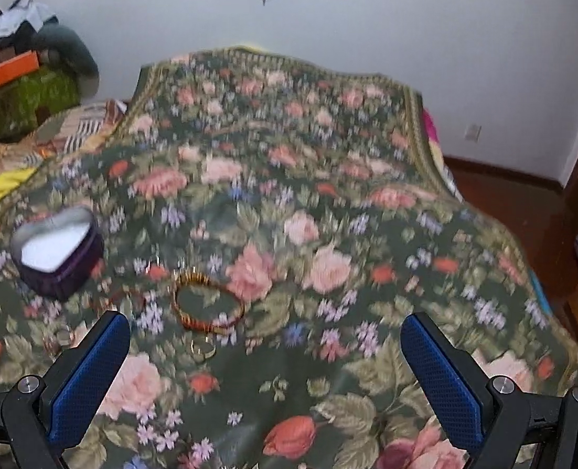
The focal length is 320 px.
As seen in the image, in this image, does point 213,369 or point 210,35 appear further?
point 210,35

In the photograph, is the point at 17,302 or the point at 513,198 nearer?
the point at 17,302

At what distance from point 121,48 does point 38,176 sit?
4.605ft

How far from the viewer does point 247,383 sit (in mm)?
193

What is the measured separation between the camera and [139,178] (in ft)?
1.143

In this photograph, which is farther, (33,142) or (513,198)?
(513,198)

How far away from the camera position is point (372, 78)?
0.830 metres

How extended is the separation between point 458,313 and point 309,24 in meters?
1.500

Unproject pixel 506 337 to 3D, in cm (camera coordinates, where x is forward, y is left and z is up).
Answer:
(17.6, -14.9, -7.0)

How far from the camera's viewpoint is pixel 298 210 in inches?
12.95

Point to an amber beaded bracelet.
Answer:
(207, 304)

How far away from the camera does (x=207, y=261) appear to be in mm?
295

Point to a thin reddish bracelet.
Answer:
(118, 296)

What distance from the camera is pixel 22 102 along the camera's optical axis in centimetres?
107.3

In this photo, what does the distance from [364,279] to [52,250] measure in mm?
284

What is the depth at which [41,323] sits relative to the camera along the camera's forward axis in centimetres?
20.9

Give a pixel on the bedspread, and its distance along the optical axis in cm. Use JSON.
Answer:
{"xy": [325, 403], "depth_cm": 15.6}

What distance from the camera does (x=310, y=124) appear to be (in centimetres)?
68.1

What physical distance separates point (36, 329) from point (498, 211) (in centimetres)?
182.9

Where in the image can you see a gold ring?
(203, 346)

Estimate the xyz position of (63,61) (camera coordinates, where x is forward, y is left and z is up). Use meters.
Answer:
(1.213, 1.168, 0.912)
